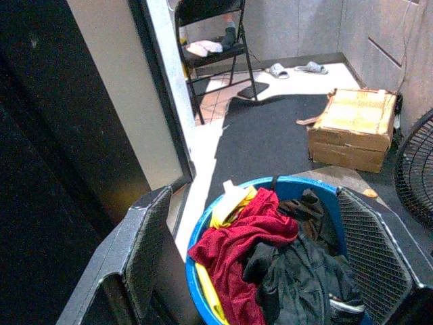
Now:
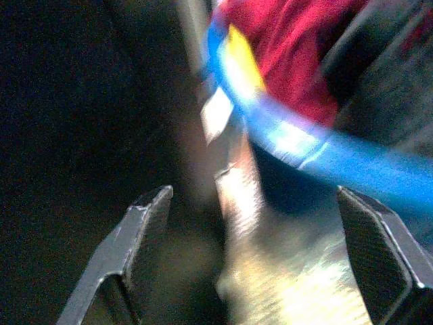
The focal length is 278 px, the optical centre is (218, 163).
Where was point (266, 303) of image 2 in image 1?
out of view
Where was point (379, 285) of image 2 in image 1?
on the gripper
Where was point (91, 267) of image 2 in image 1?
on the gripper
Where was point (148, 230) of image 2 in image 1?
on the gripper
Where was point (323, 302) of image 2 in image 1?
out of view
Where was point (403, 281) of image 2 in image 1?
on the gripper
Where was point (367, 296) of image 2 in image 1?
on the gripper
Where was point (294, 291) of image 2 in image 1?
out of view
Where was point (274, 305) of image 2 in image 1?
out of view
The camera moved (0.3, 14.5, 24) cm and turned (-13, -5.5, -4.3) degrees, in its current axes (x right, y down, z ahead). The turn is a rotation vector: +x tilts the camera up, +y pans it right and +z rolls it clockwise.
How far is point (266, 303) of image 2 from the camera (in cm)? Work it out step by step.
Match in image 1: out of view, so can't triangulate
Depth ≈ 35.3 cm
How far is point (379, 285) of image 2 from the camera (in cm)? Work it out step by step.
Match in image 1: it moves with the camera, so can't triangulate
Depth ≈ 7.7 cm
